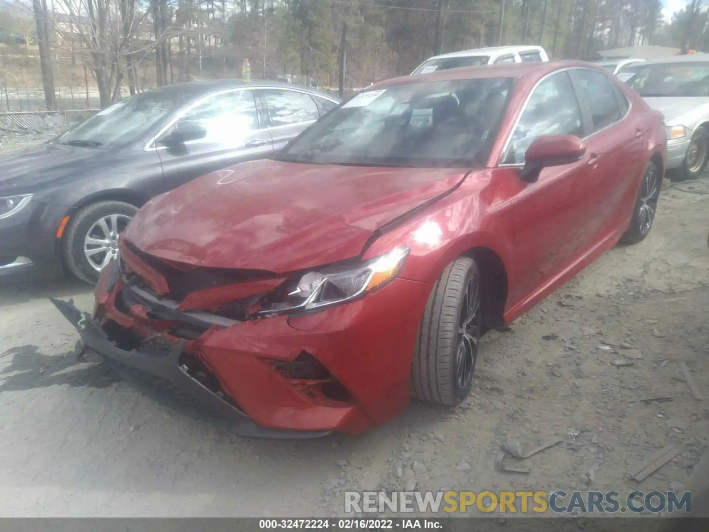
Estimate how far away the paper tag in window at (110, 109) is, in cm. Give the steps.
Edges: (99, 115), (123, 102)
True size ≈ 26.8 cm
Size in pixels = √((123 − 99)² + (115 − 102)²) = 27 px
Focal length ≈ 570 px
Depth = focal length × true size / size in pixels = 570 × 26.8 / 27 = 565.8 cm
